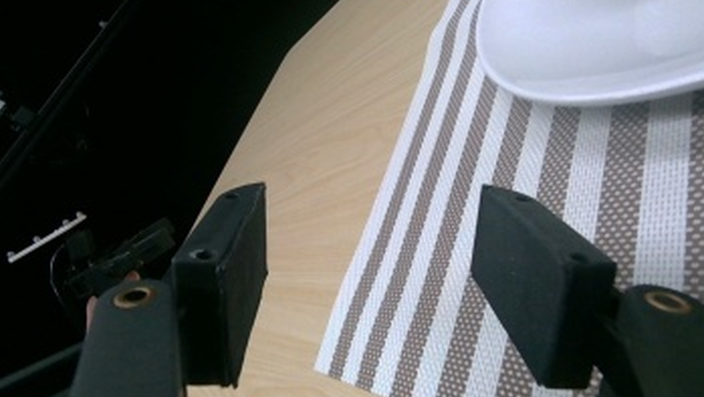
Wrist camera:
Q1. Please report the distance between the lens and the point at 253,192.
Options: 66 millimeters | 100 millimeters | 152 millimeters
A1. 100 millimeters

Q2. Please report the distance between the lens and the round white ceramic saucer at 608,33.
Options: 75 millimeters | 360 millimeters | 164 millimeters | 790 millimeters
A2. 164 millimeters

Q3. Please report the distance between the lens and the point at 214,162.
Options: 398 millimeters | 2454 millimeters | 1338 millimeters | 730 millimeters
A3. 1338 millimeters

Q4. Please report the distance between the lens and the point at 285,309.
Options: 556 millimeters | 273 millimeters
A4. 273 millimeters

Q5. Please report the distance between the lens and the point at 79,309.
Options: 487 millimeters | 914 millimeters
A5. 487 millimeters

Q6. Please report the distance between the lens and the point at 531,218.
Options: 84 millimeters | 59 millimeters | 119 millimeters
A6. 84 millimeters

